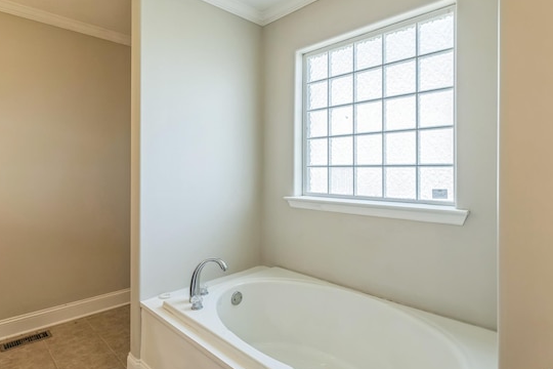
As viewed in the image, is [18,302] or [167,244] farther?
[18,302]

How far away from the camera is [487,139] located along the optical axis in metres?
1.47

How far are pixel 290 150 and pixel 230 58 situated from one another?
82cm

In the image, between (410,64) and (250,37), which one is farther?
(250,37)

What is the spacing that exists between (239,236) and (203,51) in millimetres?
1388

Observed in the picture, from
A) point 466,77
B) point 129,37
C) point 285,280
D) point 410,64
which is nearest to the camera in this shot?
point 466,77

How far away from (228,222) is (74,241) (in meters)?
1.43

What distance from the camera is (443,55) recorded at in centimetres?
167

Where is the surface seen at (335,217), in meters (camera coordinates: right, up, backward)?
(0.40, -0.22, -2.09)

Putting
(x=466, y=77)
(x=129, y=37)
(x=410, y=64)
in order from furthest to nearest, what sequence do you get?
(x=129, y=37), (x=410, y=64), (x=466, y=77)

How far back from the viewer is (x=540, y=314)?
60cm

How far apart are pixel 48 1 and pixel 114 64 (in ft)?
2.18

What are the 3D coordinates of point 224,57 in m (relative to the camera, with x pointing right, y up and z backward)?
(-0.38, 0.94, -2.29)

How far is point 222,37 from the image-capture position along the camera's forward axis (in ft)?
7.46

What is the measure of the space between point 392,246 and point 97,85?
2.78 metres

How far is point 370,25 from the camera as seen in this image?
6.16 feet

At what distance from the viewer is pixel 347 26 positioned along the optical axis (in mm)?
1982

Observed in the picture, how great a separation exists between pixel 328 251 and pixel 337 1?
168 centimetres

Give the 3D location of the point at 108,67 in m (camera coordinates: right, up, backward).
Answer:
(-1.54, 1.08, -2.83)

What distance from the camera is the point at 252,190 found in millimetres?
2536

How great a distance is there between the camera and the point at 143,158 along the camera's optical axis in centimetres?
189

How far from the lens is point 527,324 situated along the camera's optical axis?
0.61 m
